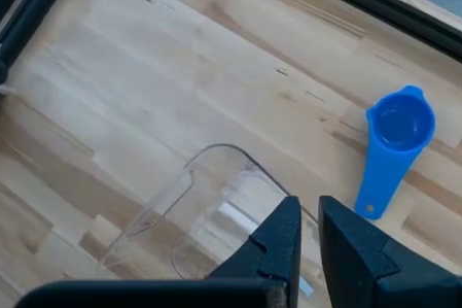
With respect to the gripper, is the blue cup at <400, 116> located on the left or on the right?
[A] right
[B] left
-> A
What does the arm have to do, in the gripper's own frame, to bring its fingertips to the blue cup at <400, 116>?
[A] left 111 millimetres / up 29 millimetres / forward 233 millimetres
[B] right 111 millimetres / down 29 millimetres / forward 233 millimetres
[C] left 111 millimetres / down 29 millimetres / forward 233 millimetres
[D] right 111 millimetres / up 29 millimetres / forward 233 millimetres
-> B
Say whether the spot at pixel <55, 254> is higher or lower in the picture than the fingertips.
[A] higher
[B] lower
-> B
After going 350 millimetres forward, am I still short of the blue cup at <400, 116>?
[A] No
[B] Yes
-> A
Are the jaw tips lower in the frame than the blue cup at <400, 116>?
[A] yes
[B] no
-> A
